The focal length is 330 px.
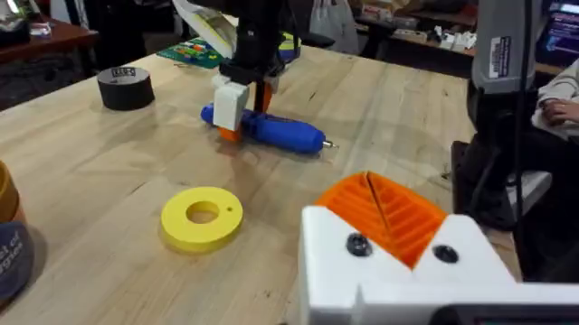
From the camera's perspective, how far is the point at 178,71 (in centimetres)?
72.9

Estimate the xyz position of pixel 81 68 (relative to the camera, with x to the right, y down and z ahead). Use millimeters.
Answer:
(-1612, -769, 2590)

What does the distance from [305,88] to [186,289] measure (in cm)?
51.3

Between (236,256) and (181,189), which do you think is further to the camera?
(181,189)

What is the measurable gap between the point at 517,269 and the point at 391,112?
14.83 inches

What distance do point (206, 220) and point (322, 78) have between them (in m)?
0.518

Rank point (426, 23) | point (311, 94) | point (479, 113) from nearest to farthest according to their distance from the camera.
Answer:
point (479, 113), point (311, 94), point (426, 23)

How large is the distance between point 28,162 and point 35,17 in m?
1.144

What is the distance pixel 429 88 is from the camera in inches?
30.71

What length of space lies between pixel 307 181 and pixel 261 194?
7.0 cm

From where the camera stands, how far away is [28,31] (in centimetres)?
109.9

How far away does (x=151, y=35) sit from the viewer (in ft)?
7.657

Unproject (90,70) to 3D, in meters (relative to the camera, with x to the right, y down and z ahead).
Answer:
(-1.516, -0.736, 2.548)

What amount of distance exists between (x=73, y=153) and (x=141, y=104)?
0.156 meters

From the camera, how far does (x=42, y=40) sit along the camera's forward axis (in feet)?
3.611

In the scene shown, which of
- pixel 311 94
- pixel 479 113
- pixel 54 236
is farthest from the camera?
pixel 311 94

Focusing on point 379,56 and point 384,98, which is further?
point 379,56

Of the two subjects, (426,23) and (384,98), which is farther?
(426,23)

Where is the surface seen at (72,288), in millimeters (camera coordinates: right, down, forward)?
(-194, 111, 298)

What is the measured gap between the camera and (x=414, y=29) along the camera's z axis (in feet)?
5.752

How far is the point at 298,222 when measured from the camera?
39.0 centimetres

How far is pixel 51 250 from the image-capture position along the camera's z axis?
1.075 feet

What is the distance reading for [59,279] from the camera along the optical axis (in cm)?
30.3
